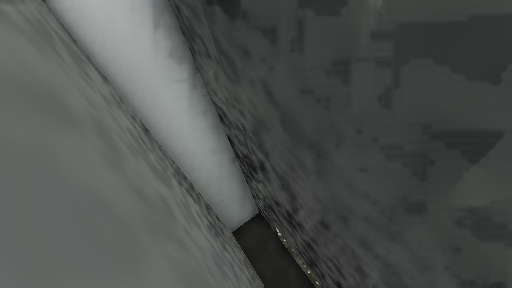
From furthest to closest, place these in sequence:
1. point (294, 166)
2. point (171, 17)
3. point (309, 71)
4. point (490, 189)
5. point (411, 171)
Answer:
point (171, 17) > point (294, 166) > point (309, 71) > point (411, 171) > point (490, 189)

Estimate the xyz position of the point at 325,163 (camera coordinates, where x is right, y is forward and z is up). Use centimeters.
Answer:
(4.5, 15.9, -1.3)

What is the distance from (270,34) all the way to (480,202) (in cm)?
11.1

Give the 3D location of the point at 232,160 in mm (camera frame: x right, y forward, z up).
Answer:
(-48, 501, -34)

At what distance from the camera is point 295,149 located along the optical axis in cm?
19.0

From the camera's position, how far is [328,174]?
164 millimetres

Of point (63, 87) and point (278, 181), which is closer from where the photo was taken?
point (63, 87)

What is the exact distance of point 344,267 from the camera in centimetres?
26.4

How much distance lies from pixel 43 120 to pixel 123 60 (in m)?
0.225

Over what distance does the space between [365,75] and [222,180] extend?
1.514 feet

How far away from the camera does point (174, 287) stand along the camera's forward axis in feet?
0.315

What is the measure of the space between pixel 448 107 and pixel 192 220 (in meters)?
0.211

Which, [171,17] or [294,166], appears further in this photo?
[171,17]

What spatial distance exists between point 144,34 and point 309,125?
0.225 metres

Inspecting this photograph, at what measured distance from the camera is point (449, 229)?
97mm

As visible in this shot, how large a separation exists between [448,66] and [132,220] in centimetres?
11.7

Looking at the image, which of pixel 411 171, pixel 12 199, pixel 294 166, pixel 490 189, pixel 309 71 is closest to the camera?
pixel 12 199

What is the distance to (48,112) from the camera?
88 millimetres

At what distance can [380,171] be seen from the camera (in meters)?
0.114

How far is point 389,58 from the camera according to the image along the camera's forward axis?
77 millimetres

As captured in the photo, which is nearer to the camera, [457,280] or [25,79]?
[25,79]

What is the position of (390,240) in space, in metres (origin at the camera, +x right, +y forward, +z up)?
(0.078, 0.143, -0.056)

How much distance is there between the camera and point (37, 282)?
4.3cm
